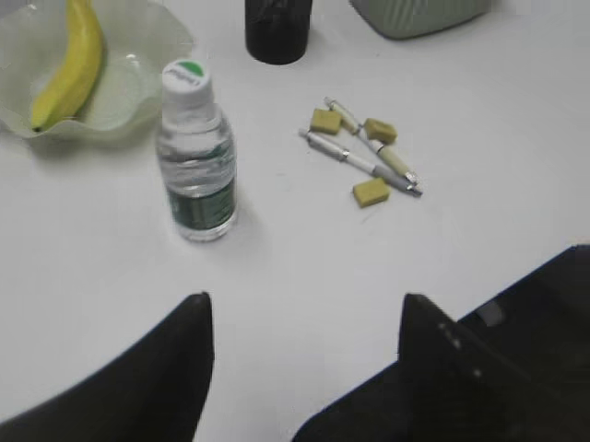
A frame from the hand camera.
How far ahead of your fingertips is the bottle @ (195,157), counting only the way the gripper faces, in centimetres? Round it.
Answer:
approx. 21 centimeters
In image terms, is the bottle @ (195,157) left of the end effector?
Answer:
yes
